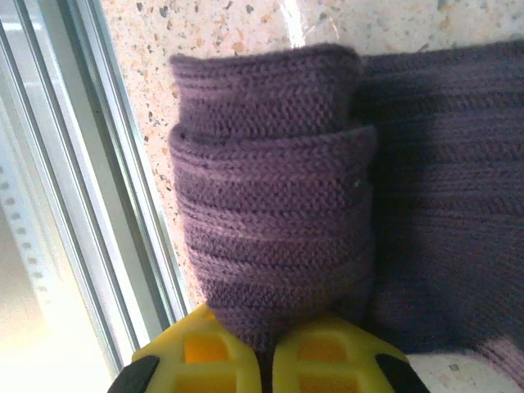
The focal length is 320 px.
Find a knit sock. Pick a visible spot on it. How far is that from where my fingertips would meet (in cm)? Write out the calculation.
Where the fingertips would meet: pixel (267, 318), depth ≈ 9.3 cm
Knit sock: pixel (444, 110), depth ≈ 6.6 cm
Forward = object depth - fingertip depth = 6.6 - 9.3 = -2.7 cm
Right of the fingertips ≈ 3.6 cm
Down from the fingertips ≈ -5.3 cm
Straight-line distance = sqrt(forward^2 + right^2 + down^2) = sqrt((-2.7)^2 + 3.6^2 + (-5.3)^2) = 7.0 cm
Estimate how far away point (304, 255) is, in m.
0.062
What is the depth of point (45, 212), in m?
0.202
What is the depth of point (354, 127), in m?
0.061
